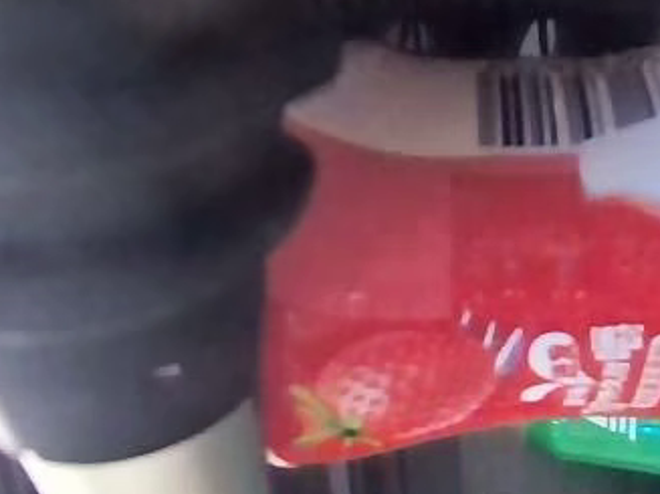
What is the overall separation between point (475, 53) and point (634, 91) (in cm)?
2.7

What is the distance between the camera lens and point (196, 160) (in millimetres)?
66

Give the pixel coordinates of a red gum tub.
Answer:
(608, 279)

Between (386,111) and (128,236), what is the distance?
48 millimetres

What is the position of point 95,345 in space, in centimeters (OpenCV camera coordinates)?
(-2.9, 1.2, 7.7)

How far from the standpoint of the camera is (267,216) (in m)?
0.075

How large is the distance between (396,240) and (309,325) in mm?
25

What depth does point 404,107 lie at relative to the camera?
0.325 ft

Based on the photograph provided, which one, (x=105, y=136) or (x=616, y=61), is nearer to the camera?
(x=105, y=136)

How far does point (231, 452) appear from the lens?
0.093 m

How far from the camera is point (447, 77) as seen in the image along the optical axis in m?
0.100

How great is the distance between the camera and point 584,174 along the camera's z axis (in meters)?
0.108

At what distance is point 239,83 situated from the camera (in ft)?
0.210

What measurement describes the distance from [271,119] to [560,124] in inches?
2.05

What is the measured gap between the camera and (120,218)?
6.6 cm

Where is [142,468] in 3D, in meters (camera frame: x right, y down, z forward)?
(-0.028, 0.033, 0.091)

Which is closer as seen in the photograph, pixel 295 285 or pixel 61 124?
pixel 61 124
